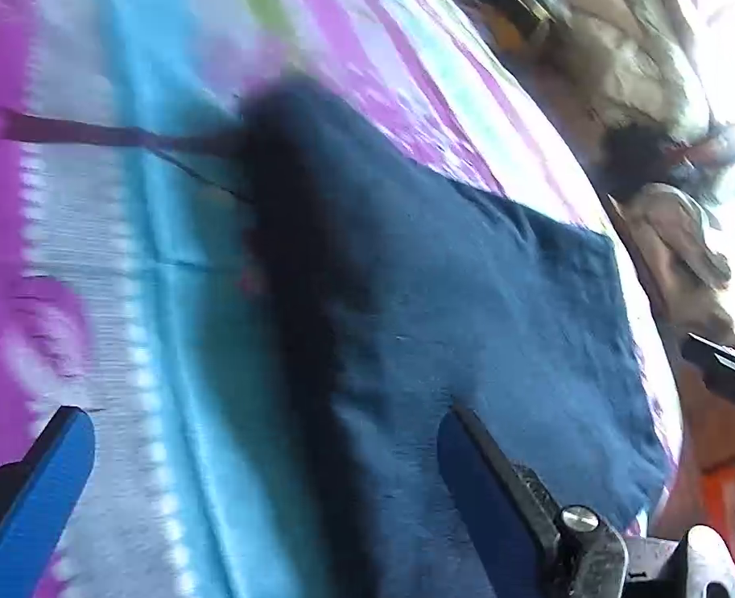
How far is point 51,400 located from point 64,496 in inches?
3.10

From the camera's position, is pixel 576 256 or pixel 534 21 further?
pixel 534 21

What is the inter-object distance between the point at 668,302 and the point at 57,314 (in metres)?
1.334

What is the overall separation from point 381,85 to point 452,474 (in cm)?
42.3

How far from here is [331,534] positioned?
0.594ft

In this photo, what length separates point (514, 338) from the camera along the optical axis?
0.273 metres

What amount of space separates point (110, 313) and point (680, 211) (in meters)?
1.353

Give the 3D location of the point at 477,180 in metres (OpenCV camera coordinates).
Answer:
(0.112, -0.115, 0.470)

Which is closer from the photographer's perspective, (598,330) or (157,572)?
(157,572)

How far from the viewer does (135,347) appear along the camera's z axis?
172 millimetres

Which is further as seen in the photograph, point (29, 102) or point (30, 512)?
point (29, 102)

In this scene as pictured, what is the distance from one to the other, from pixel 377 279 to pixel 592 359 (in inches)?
8.19

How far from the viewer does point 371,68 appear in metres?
0.458

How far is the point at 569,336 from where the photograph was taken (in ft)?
1.073

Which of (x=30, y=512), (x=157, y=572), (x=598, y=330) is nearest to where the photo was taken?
(x=30, y=512)

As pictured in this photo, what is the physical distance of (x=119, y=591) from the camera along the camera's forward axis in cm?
12.5

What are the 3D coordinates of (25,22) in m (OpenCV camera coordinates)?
(-0.195, -0.169, 0.207)

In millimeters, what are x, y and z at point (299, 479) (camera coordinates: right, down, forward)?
(-25, 72, 186)

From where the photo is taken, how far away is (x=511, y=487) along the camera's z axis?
0.084 m

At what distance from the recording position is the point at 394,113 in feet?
1.421

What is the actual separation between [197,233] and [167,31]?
178 millimetres

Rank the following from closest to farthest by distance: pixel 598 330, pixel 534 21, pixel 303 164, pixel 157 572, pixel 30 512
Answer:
pixel 30 512, pixel 157 572, pixel 303 164, pixel 598 330, pixel 534 21

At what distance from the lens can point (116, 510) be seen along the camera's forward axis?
0.453 ft
